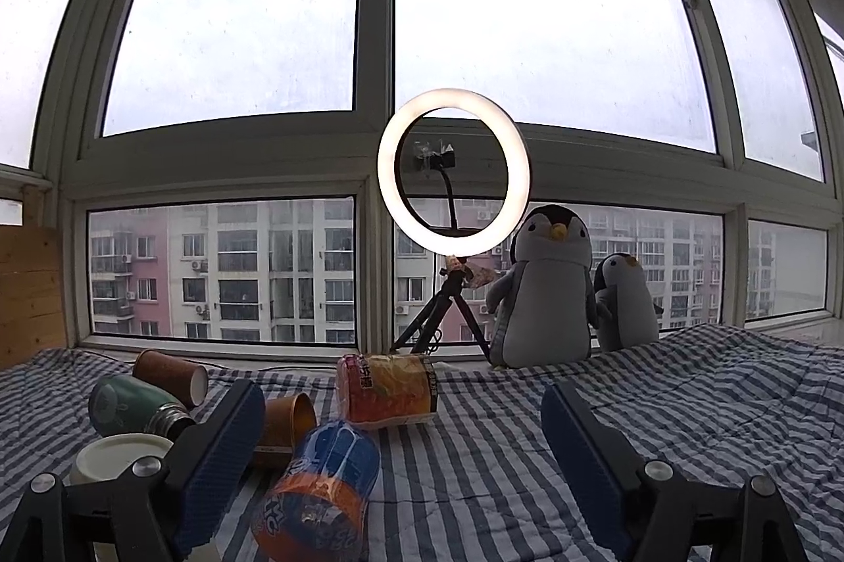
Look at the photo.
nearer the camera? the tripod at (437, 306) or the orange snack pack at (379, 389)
The orange snack pack is nearer the lens.

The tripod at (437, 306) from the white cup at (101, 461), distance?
About 21.1 inches.

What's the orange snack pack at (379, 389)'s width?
4.0 inches wide.

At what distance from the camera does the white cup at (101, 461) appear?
5.8 inches, roughly.

